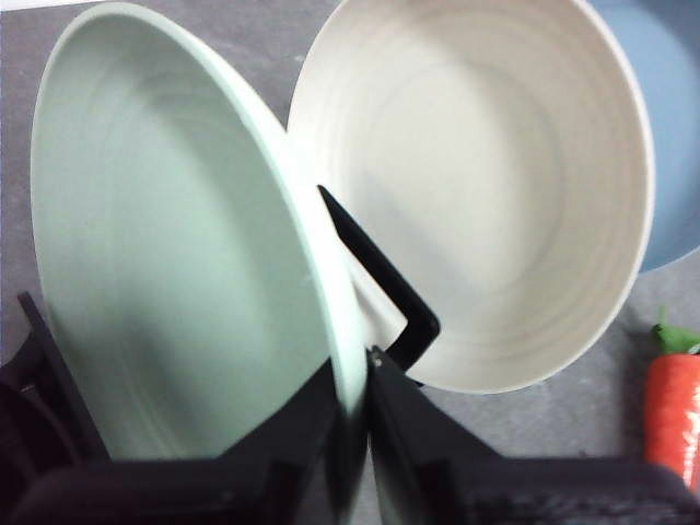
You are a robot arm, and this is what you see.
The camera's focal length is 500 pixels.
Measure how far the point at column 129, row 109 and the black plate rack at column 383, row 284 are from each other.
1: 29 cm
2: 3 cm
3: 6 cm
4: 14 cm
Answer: 4: 14 cm
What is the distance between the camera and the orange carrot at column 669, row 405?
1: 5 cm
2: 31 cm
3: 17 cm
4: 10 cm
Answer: 2: 31 cm
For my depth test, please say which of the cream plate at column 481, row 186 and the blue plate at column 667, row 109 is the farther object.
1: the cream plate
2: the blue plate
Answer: 2: the blue plate
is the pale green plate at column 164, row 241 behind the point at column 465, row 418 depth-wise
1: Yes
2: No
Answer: 2: No
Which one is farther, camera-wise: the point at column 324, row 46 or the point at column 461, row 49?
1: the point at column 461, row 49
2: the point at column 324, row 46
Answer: 2: the point at column 324, row 46
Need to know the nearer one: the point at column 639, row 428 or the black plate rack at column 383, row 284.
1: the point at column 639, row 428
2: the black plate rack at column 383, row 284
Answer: 2: the black plate rack at column 383, row 284
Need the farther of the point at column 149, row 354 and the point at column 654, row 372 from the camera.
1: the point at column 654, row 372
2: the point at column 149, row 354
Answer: 1: the point at column 654, row 372
